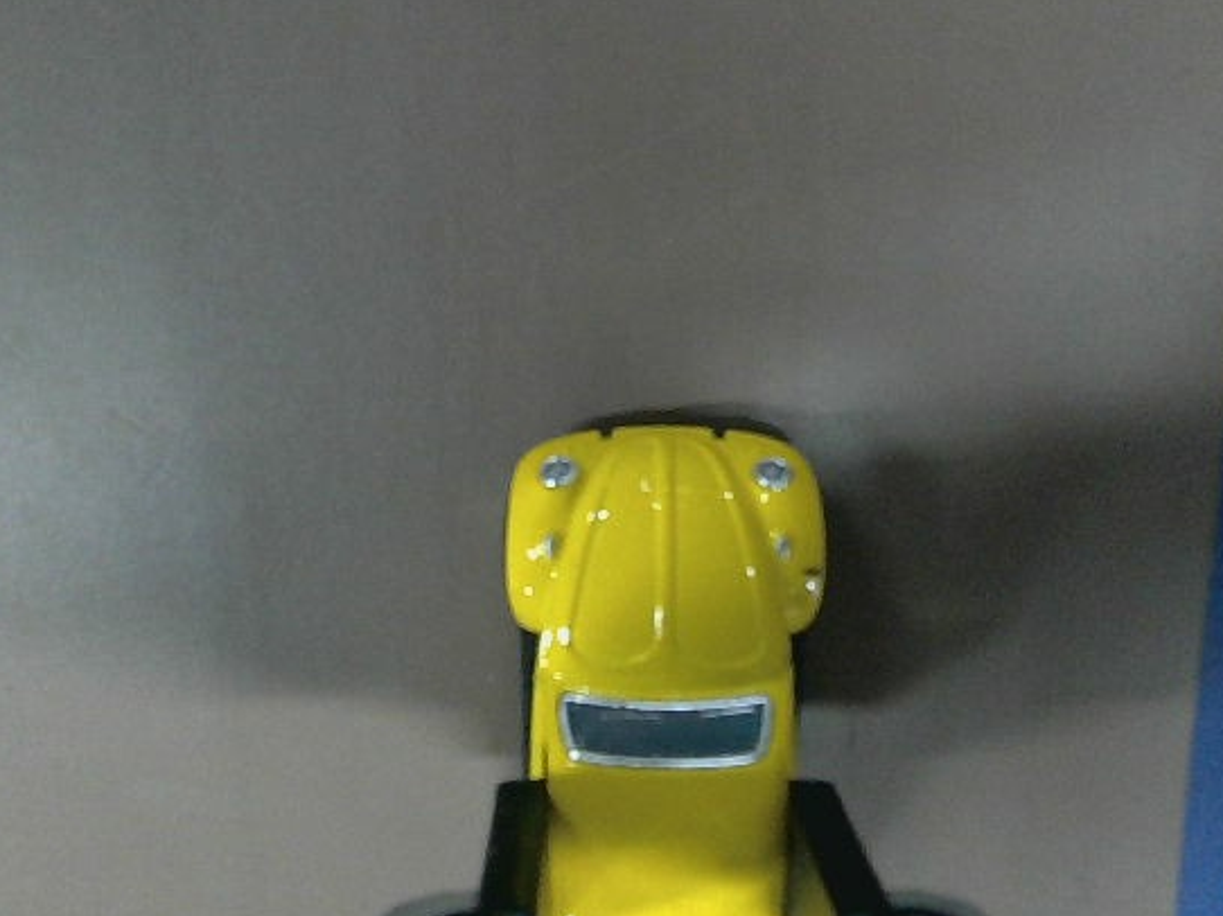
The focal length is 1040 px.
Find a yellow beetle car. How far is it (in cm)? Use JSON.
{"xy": [666, 544], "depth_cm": 15.4}
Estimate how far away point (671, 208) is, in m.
0.16
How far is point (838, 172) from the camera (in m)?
0.16
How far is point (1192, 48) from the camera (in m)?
0.15
